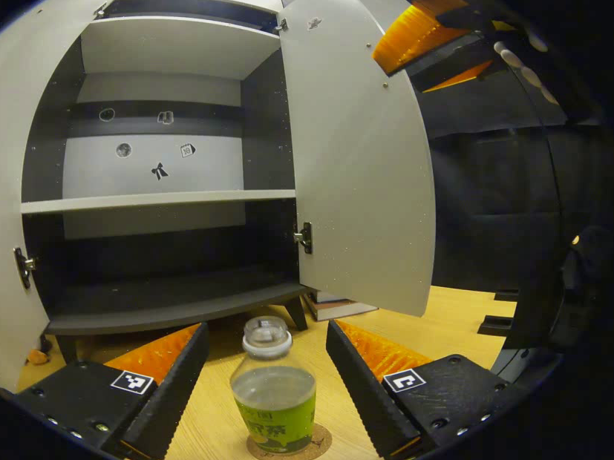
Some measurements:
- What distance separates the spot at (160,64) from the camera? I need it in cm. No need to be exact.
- The depth is 40 centimetres.
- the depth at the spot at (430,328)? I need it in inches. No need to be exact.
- 17 inches or so.
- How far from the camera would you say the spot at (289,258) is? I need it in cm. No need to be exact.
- It's 49 centimetres away.
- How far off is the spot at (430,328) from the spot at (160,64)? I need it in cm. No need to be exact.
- Looks like 99 centimetres.
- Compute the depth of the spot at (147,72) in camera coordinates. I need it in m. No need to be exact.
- Depth: 0.41 metres.
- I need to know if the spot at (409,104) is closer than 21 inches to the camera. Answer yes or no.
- yes
